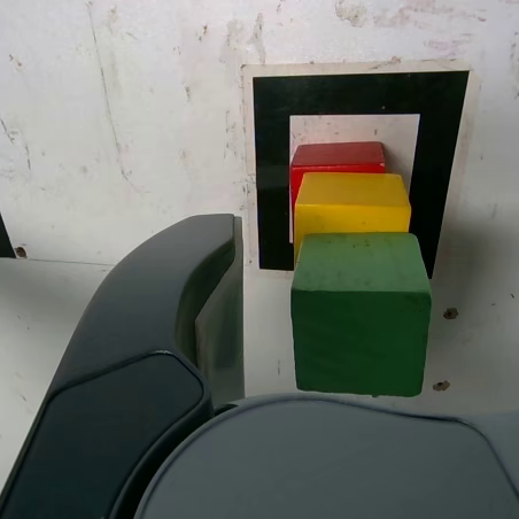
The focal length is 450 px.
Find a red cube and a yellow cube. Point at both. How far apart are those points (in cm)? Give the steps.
Red cube: pixel (353, 155), depth ≈ 20.3 cm
Yellow cube: pixel (335, 203), depth ≈ 16.3 cm
Difference in the image plane ≈ 3.4 cm
Depth difference = 20.3 − 16.3 = 4.0 cm
Distance = √(difference in the image plane² + depth difference²) = √(3.4² + 4.0²) = 5.2 cm
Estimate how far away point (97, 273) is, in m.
0.303
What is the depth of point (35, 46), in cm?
23.5
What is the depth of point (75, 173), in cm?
26.8
